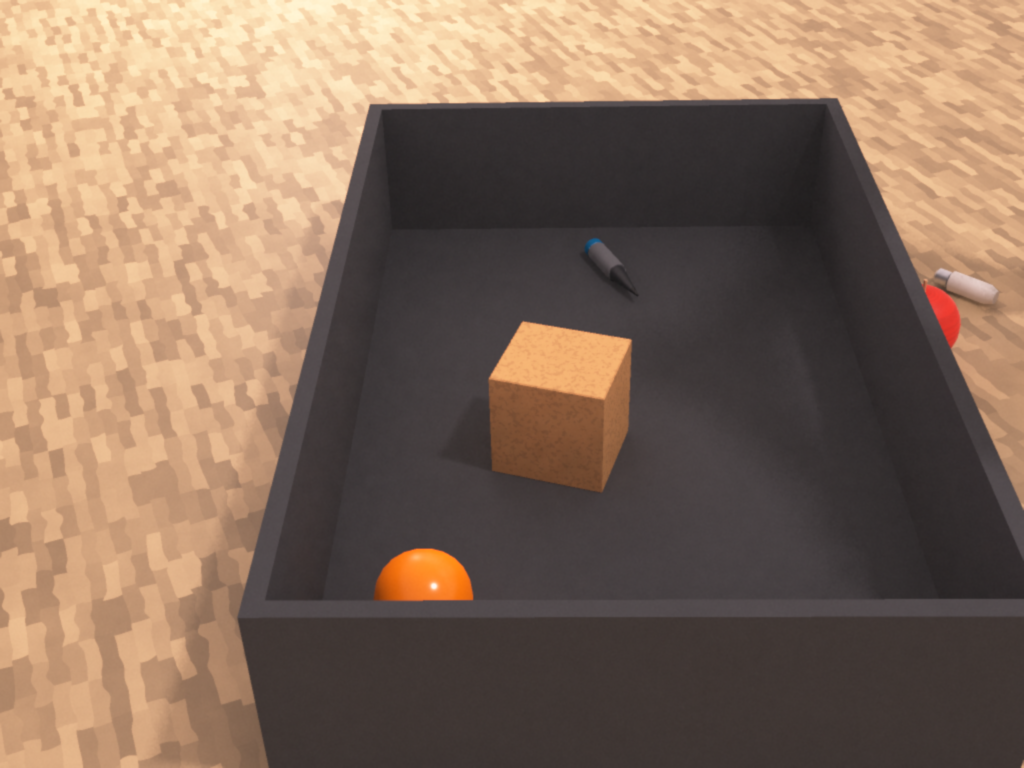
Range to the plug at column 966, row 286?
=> About 41.4 in.
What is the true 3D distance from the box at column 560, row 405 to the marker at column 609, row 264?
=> About 10.8 in.
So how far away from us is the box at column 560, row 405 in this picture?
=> About 33.0 in.
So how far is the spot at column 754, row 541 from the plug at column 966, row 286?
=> About 14.1 in.
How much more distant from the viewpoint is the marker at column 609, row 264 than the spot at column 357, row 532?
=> About 9.4 in.
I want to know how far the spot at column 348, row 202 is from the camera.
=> About 38.0 in.
